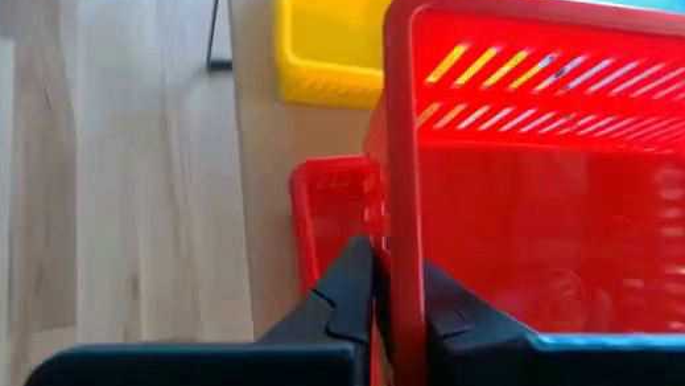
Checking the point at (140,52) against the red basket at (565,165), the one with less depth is the red basket at (565,165).
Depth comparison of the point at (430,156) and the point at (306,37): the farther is the point at (306,37).
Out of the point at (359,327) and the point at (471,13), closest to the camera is the point at (359,327).
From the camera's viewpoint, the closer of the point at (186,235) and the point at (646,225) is the point at (646,225).
